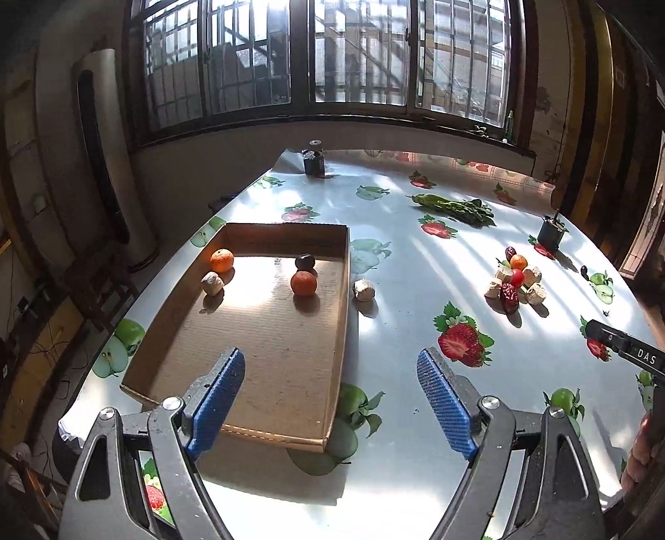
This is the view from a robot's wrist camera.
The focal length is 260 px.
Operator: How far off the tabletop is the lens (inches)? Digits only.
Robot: 8.9
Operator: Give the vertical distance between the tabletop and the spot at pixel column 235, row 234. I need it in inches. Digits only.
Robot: 0.7
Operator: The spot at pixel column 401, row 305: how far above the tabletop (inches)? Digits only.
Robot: 0.0
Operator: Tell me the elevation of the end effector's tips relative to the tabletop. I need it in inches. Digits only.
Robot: 4.5
